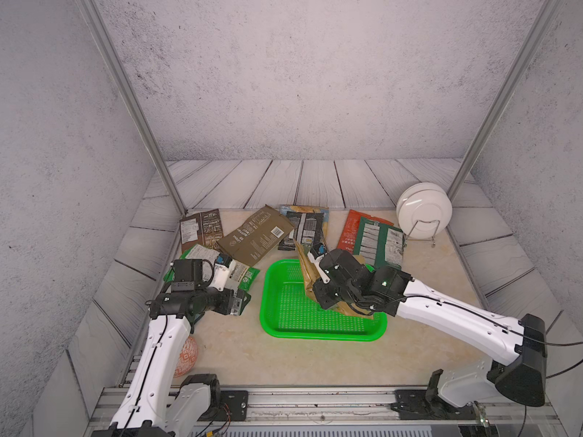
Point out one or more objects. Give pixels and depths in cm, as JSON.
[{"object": "dark brown snack bag", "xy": [199, 227], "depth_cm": 115.1}, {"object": "brown Lerna cassava bag", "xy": [249, 241], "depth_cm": 108.4}, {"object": "white plate", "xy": [424, 210], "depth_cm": 102.3}, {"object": "metal wire plate stand", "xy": [433, 240], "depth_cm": 109.3}]
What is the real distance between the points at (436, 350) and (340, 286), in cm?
51.0
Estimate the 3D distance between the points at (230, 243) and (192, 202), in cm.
32.5
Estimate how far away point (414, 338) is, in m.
0.87
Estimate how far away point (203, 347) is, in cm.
85.1
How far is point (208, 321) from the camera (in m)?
0.92
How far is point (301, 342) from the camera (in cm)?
85.8
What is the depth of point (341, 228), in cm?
116.3
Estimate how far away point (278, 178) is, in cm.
114.2
